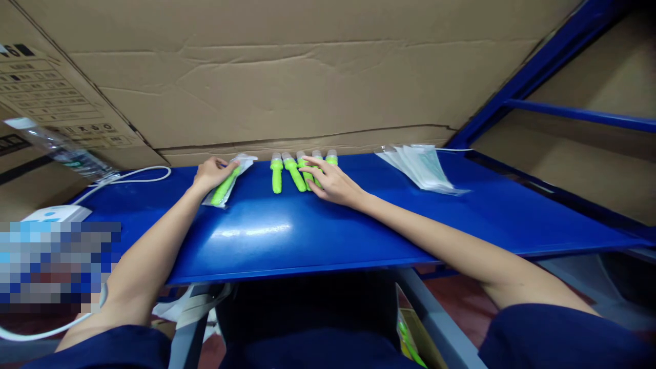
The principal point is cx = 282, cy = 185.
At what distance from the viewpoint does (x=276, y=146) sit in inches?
18.94

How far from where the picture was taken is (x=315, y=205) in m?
0.35

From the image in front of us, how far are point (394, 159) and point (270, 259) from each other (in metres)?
0.47

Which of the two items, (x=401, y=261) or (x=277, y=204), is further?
(x=277, y=204)

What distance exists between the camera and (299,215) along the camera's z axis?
0.34 meters

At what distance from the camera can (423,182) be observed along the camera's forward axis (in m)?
0.37

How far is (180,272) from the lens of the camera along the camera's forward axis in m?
0.26

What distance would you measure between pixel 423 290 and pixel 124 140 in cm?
86.3

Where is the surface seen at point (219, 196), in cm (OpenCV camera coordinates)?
(-14.0, 3.3, 36.0)

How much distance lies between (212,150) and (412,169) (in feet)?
1.80

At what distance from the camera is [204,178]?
333 millimetres

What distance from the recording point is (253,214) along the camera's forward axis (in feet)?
1.13

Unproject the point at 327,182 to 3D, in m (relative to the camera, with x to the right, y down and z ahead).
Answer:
(0.080, -0.008, 0.288)

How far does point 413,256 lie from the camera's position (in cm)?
26.1

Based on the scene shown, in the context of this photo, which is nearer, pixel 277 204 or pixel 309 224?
pixel 309 224

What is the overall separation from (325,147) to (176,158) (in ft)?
1.51

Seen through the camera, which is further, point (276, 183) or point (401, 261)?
point (276, 183)

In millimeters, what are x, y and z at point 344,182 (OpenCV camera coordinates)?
(111, -7, 291)

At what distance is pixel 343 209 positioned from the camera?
33.9cm

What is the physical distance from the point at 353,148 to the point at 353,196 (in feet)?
0.96

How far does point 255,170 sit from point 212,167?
0.12 metres
